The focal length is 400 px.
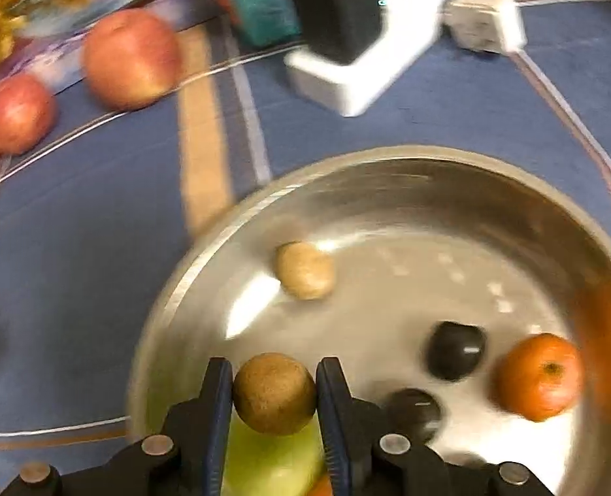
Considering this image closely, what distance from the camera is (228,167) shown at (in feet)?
0.73

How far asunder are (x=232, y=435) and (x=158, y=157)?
0.586 ft

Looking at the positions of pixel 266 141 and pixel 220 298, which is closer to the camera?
pixel 220 298

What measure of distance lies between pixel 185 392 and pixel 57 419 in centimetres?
9.6

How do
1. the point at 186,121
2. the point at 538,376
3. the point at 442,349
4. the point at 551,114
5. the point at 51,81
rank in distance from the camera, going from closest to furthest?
the point at 538,376, the point at 442,349, the point at 551,114, the point at 186,121, the point at 51,81

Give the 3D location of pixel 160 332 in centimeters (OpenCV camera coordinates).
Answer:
(-6.3, 3.7, 16.3)

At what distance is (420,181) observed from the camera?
7.10 inches

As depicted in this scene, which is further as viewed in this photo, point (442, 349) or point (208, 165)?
point (208, 165)

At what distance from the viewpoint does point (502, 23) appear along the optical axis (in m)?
0.20

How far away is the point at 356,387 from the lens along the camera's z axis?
6.67 inches

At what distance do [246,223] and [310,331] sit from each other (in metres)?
0.06

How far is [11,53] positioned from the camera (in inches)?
10.51

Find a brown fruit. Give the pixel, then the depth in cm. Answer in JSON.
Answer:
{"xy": [275, 393], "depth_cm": 10.8}

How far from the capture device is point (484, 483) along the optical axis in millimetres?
69

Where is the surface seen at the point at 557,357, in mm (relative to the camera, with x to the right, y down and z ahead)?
(100, 41, 131)

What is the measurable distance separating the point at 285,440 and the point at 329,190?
4.32 inches

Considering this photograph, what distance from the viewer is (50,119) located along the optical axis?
28.4 cm

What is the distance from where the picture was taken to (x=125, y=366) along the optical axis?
18.9 centimetres
